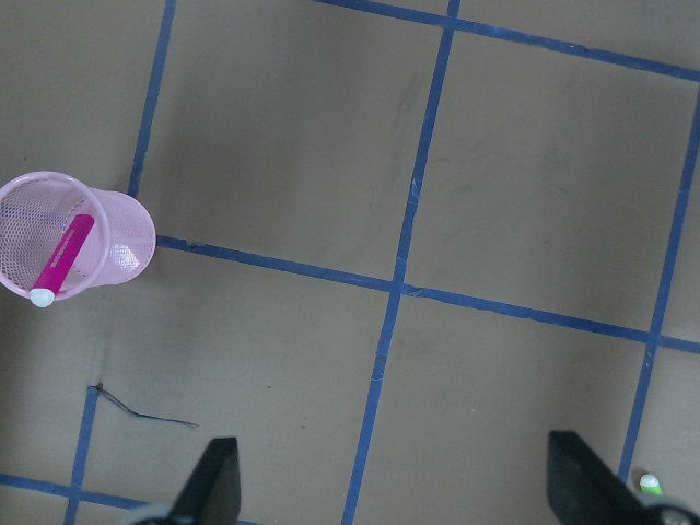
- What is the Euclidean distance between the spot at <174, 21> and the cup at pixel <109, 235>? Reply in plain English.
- Just about 21.4 cm.
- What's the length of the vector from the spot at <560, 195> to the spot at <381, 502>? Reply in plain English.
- About 32.0 cm apart.
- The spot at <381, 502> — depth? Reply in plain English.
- It's 45.9 cm away.
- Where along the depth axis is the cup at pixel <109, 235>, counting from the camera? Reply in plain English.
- I'd say 35.1 cm.
